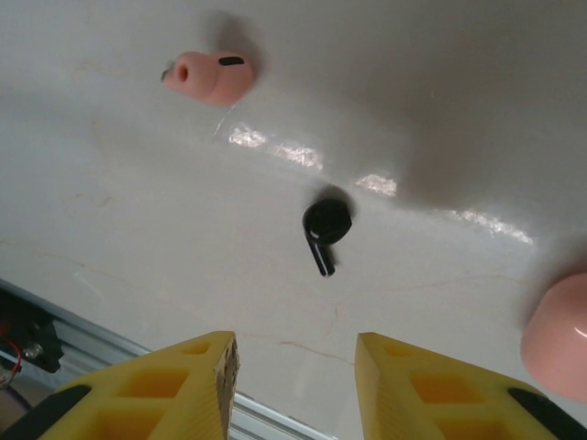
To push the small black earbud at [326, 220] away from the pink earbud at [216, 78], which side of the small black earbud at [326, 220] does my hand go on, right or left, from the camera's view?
left

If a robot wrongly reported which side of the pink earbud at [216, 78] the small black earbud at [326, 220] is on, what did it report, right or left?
left

